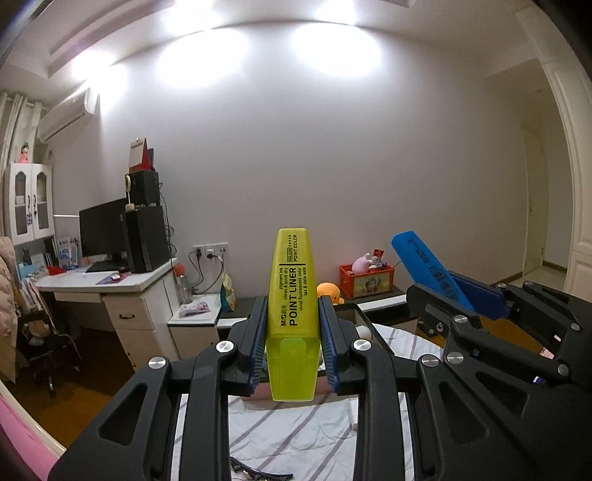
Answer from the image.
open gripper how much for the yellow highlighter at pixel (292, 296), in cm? About 2.5 centimeters, judging by the image.
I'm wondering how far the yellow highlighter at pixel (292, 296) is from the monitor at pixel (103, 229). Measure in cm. Somewhere around 167.3 centimeters.
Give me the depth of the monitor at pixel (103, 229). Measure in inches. Depth: 46.4 inches.
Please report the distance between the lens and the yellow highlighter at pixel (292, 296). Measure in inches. About 4.4 inches.
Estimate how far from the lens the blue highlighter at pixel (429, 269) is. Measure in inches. I'd estimate 4.8 inches.
